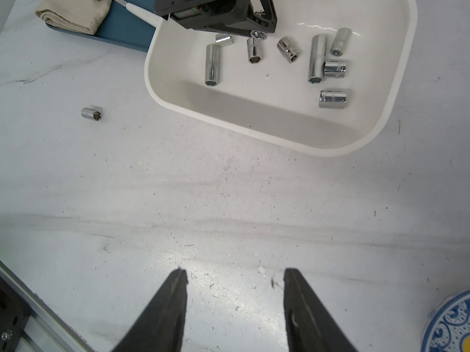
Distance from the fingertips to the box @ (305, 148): 4.8 inches.
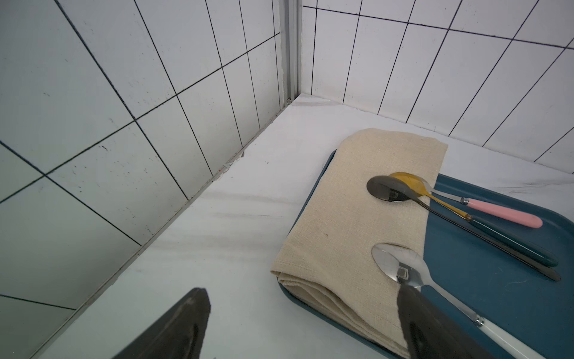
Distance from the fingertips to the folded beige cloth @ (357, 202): 6.9 inches.
